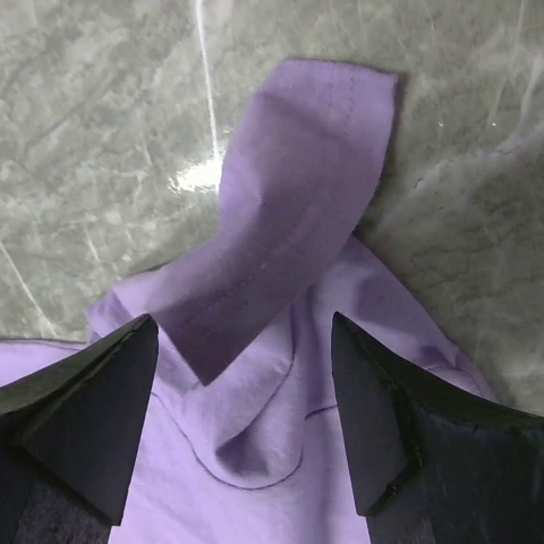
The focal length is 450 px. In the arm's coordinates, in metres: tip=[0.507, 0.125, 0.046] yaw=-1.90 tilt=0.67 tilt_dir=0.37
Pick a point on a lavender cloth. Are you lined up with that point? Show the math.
Lavender cloth: at (240, 464)
Going straight down, the gripper lands at: (242, 325)
Error right in the picture ≈ 0.001 m
Error up in the picture ≈ -0.056 m
Picture right, in the arm's axes = (cos(yaw), sin(yaw)) = (cos(-1.90), sin(-1.90)) = (-0.323, -0.946)
Picture up, in the arm's axes = (-sin(yaw), cos(yaw)) = (0.946, -0.323)
Move = error right · picture right + error up · picture up = 0.001 · (-0.323, -0.946) + (-0.056) · (0.946, -0.323) = (-0.053, 0.017) m
Goal = tip + move = (0.507, 0.125) + (-0.053, 0.017) = (0.454, 0.142) m
Length of the move = √((-0.053)² + 0.017²) = 0.056 m
Lined up (within 0.02 m)? 0.056 ≥ 0.02, so no
